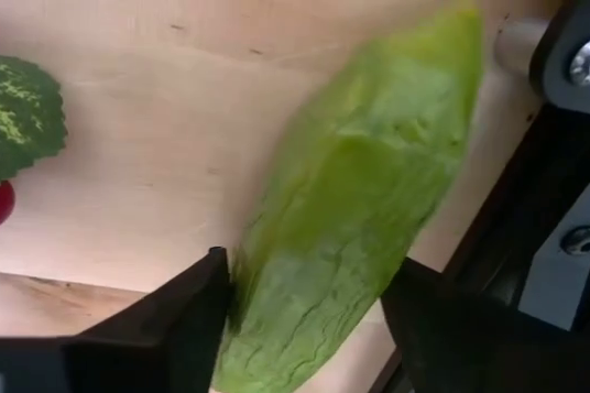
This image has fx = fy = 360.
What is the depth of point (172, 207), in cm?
11.8
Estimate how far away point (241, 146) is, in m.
0.107
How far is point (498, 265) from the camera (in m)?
0.109
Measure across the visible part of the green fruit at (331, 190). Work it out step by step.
True span ≈ 4.0 cm
Endpoints: (276, 156), (413, 240)
Apparent span = √((413 - 276)² + (240 - 156)²) = 161 px
